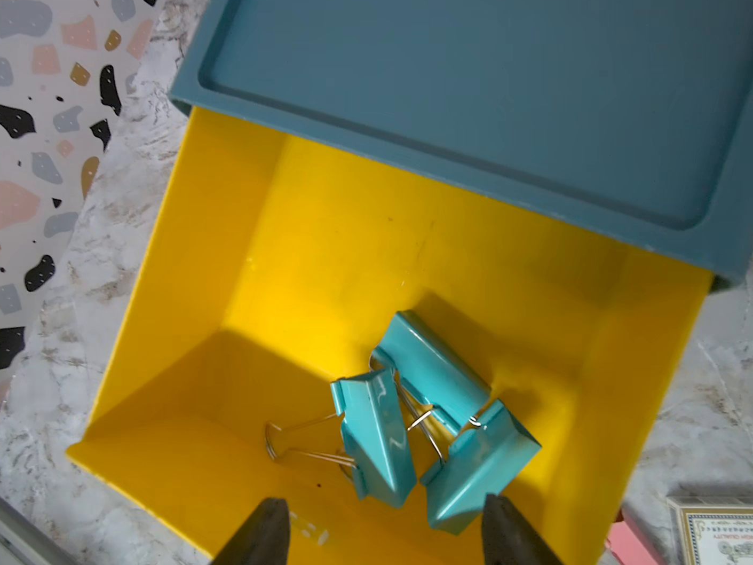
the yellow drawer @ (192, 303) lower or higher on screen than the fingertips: higher
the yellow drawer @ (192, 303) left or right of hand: left
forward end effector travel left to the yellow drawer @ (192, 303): 9.4 cm
